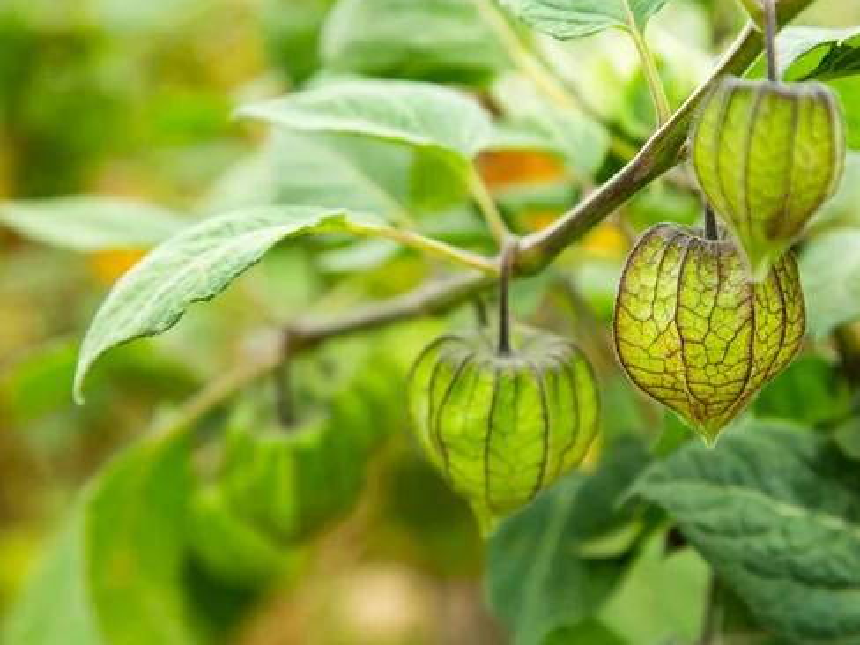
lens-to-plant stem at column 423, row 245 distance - 0.368 m
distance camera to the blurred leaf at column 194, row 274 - 0.323 m
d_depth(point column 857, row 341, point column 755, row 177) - 0.157 m
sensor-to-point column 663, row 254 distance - 0.324 m
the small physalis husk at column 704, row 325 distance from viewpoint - 0.320 m
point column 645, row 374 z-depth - 0.325 m
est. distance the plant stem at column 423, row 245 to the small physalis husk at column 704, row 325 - 0.069 m
